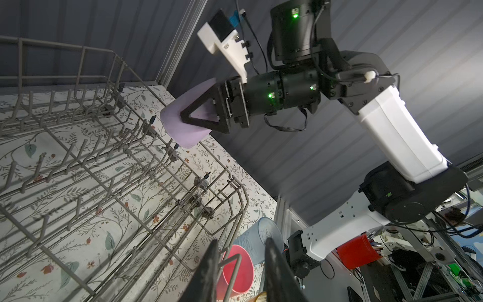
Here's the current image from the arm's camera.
Q: Along the tool's pointing axis, how far past the tip is the pink cup located at (244,281)? A rough figure will do.
A: 5 inches.
Q: Does the blue cup located at (250,240) lie left or right of the jaws?
A: Right.
Q: Say the depth of the blue cup located at (250,240). A rough figure will do.
A: 15 inches.
Q: Teleop check: in the wrist view, should I jog up or down to line up with the pink cup located at (244,281), and how far? A rough figure will do.
A: 12 inches down.
